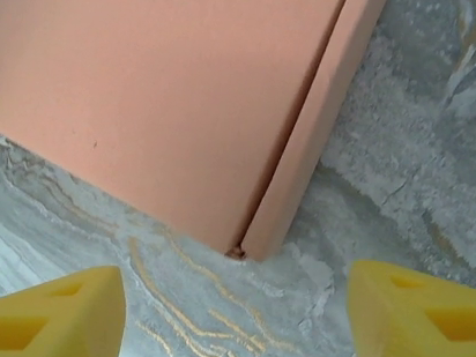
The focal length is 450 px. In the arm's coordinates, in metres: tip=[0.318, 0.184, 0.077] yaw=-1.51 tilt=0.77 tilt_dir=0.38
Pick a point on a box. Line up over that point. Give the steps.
Box: at (148, 32)
Going straight down, the gripper lands at: (289, 267)
Offset right in the image ≈ -0.033 m
Offset up in the image ≈ 0.071 m
Image right, in the arm's axes = (cos(yaw), sin(yaw)) = (cos(-1.51), sin(-1.51)) = (0.061, -0.998)
Image up, in the arm's axes = (-sin(yaw), cos(yaw)) = (0.998, 0.061)
Move = offset right × image right + offset up × image up = -0.033 × (0.061, -0.998) + 0.071 × (0.998, 0.061) = (0.069, 0.037) m
Target = tip + move = (0.318, 0.184) + (0.069, 0.037) = (0.387, 0.221) m
Length of the move = √(0.069² + 0.037²) = 0.078 m
Already lined up (within 0.02 m)? 0.078 ≥ 0.02, so no
